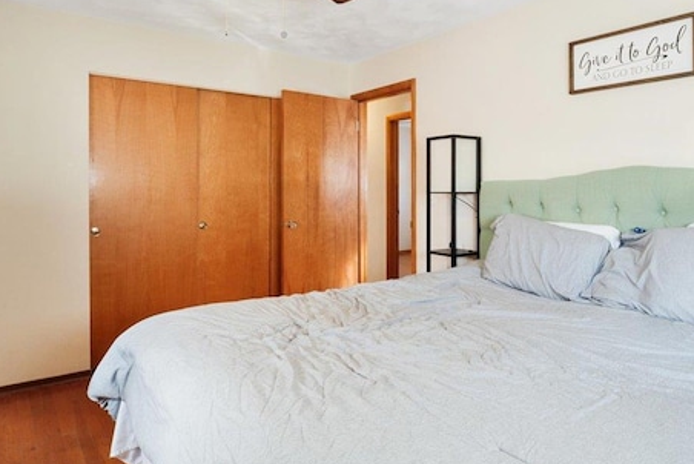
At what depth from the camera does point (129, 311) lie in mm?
3367

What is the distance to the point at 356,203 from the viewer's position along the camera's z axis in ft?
13.8

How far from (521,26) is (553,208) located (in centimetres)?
112

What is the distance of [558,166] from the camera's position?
250 centimetres

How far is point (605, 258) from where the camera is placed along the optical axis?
199 centimetres

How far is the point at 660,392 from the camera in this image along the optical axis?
1042 millimetres

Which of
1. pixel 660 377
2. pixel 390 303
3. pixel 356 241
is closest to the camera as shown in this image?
pixel 660 377

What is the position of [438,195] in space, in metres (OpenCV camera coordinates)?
(0.68, -0.27, 3.35)

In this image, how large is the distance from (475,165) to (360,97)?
1460mm

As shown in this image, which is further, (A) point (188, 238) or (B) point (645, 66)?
(A) point (188, 238)

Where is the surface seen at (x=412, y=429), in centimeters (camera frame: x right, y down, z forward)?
(13, 37, 90)

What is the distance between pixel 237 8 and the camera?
2.82m

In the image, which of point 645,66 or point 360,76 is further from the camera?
point 360,76

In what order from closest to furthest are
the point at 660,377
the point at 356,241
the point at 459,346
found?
1. the point at 660,377
2. the point at 459,346
3. the point at 356,241

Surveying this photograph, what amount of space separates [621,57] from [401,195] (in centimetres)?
553

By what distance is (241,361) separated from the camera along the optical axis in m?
1.29

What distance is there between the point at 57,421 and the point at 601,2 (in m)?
3.62

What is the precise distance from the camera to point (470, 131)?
3007 millimetres

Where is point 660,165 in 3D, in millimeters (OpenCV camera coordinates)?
(1481, -316, 2058)

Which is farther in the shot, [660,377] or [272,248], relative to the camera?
[272,248]

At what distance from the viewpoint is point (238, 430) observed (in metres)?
1.00

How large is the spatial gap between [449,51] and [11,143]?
2.86 m

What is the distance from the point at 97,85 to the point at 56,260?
118 cm
